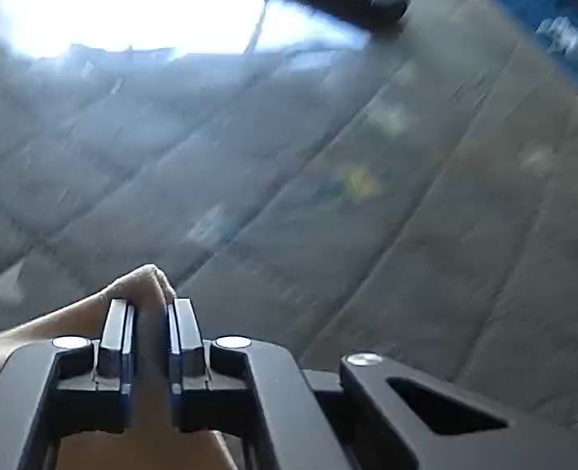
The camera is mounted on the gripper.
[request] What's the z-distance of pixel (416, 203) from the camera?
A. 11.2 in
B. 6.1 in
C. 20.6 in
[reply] A
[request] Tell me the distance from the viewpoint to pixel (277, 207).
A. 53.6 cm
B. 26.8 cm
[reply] B
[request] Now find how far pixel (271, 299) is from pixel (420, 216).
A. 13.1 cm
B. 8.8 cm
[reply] B
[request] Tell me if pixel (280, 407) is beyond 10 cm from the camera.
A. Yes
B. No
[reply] B
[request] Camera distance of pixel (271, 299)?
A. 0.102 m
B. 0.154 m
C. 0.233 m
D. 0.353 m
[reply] C
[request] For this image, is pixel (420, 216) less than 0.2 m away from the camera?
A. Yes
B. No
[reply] B
